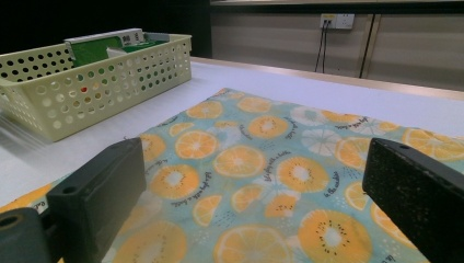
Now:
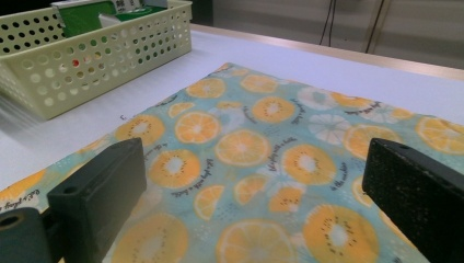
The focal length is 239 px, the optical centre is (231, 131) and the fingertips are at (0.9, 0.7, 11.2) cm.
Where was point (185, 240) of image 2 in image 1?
[184, 245]
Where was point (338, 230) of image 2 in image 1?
[332, 232]
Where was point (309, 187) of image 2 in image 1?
[303, 195]
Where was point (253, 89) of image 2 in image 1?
[249, 109]
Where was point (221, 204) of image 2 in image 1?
[219, 212]
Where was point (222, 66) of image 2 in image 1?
[220, 91]
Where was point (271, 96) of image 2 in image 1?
[266, 115]
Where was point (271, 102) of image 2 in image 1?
[266, 120]
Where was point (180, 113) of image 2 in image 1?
[180, 132]
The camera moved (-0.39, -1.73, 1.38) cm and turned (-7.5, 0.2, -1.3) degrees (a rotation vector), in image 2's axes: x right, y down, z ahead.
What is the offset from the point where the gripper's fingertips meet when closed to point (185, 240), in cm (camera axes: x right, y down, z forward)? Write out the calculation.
In image 1: (184, 245)
Lens distortion: small
Corrected for the turn = (184, 245) rotated by (7.5, -0.2, 1.3) degrees = (183, 208)
Shift in y = 208 - 240 = -32 px
Pixels from centre = 208 - 131 = 77 px
Depth = (focal length · move down - pixels from centre · move ahead) / shift = (239 · (-1.73) - 77 · 1.38) / (-32) = (-413.47 - 106.26) / (-32) = -519.73 / (-32) = 16.2 cm
Right of the camera = (x - centre x) · depth / focal length = (185 - 231) · 16.2 / 239 = -3.1 cm
Down from the camera = (y - centre y) · depth / focal length = (240 - 131) · 16.2 / 239 = 7.4 cm
Offset = (right, down, depth) - fingertips = (-3.1, 7.4, 16.2) - (0.9, 0.7, 11.2) = (-4.0, 6.7, 5.0) cm
Between the fingers? no
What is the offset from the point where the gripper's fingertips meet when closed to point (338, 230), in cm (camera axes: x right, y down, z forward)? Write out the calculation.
In image 1: (332, 232)
Lens distortion: small
Corrected for the turn = (332, 232) rotated by (7.5, -0.2, 1.3) degrees = (325, 199)
Shift in y = 199 - 230 = -31 px
Pixels from centre = 199 - 131 = 68 px
Depth = (focal length · move down - pixels from centre · move ahead) / shift = (239 · (-1.73) - 68 · 1.38) / (-31) = (-413.47 - 93.84) / (-31) = -507.31 / (-31) = 16.4 cm
Right of the camera = (x - centre x) · depth / focal length = (338 - 231) · 16.4 / 239 = 7.3 cm
Down from the camera = (y - centre y) · depth / focal length = (230 - 131) · 16.4 / 239 = 6.8 cm
Offset = (right, down, depth) - fingertips = (7.3, 6.8, 16.4) - (0.9, 0.7, 11.2) = (6.4, 6.1, 5.2) cm
Between the fingers? no
